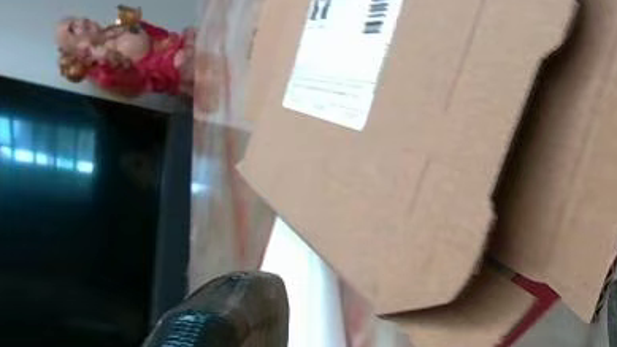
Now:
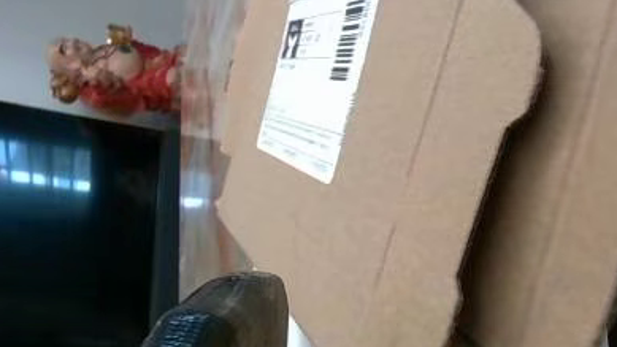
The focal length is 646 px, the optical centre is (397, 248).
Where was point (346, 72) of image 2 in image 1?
[380, 24]
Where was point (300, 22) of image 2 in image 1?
out of view
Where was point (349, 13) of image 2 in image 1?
out of view
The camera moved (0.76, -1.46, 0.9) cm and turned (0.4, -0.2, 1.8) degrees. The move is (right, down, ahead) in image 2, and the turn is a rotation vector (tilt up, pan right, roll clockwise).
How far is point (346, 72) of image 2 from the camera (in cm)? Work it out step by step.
Match in image 1: (380, 24)
Lens distortion: small
With the camera's turn undone = (380, 24) rotated by (-0.4, 0.2, -1.8) degrees = (375, 30)
Parallax in y = 30 - 72 = -42 px
Pixels from centre = 30 - 248 = -218 px
Depth = (focal length * move down - pixels from centre * move ahead) / parallax = (646 * (-1.46) - (-218) * 0.9) / (-42) = (-943.16 - (-196.2)) / (-42) = -746.96 / (-42) = 17.8 cm
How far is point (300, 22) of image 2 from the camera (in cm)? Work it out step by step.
Match in image 1: out of view, so can't triangulate
Estimated depth ~ 22.5 cm
